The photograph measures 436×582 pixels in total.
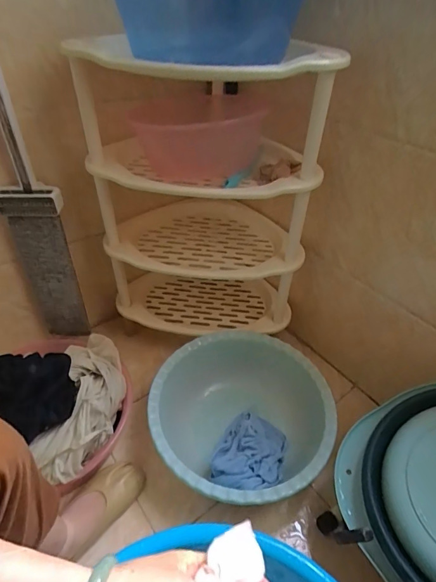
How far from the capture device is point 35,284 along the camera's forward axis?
842mm

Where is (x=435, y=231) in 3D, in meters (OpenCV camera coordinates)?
(0.380, -0.105, 0.633)

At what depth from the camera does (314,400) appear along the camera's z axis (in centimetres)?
80.2

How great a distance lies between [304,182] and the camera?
0.68 m

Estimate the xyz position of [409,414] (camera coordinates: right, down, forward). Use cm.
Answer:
(32.9, 21.3, 62.4)

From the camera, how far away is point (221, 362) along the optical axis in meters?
0.84

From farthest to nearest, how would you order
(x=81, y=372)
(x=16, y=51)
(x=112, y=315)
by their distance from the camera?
(x=112, y=315), (x=81, y=372), (x=16, y=51)

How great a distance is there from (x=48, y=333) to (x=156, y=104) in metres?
0.60

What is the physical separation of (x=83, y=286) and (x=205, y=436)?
505mm

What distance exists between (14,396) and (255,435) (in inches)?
17.87

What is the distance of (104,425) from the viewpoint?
2.129 ft

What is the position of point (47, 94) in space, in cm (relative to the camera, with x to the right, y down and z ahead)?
(-31.8, -36.7, 67.8)

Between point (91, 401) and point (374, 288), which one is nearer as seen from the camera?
point (91, 401)

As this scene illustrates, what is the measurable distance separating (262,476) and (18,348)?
2.113 feet

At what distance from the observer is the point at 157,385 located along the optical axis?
2.488ft

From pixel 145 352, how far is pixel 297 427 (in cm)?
44.2

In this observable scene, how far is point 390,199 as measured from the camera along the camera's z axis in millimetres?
691

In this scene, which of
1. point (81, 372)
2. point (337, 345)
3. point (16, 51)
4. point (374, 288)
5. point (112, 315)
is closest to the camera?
point (16, 51)

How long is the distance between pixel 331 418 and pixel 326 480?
12.5cm

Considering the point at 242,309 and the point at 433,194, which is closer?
the point at 433,194

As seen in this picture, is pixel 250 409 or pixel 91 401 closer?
pixel 91 401

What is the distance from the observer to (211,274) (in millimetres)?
802

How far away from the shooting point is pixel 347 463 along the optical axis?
639 mm
